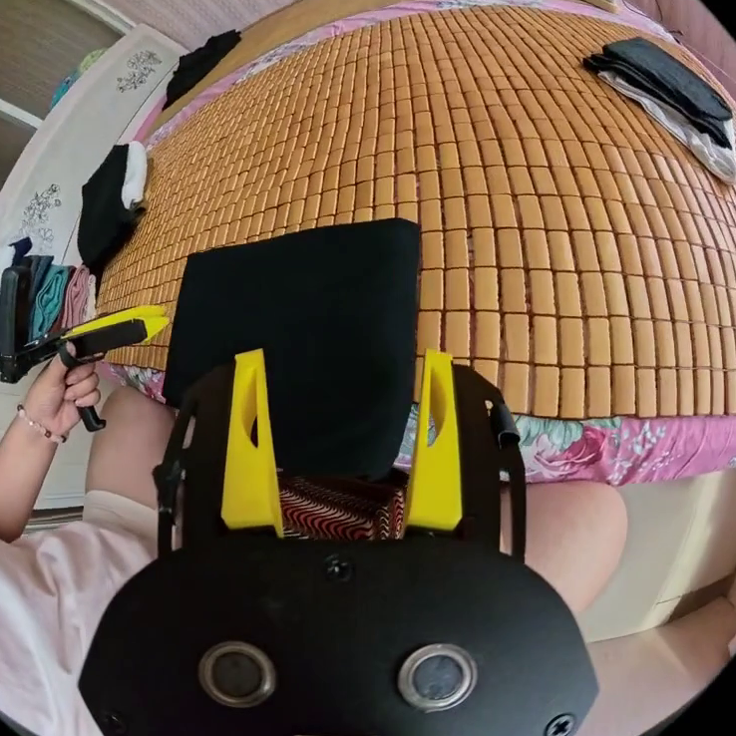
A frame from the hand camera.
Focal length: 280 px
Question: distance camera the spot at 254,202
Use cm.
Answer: 33.0 cm

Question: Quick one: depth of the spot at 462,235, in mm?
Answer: 223 mm

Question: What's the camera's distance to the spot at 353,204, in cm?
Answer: 26.7 cm

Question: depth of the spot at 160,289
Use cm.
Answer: 39.5 cm

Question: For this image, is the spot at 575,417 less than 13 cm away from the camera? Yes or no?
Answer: no

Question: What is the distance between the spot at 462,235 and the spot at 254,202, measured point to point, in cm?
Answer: 28.9 cm

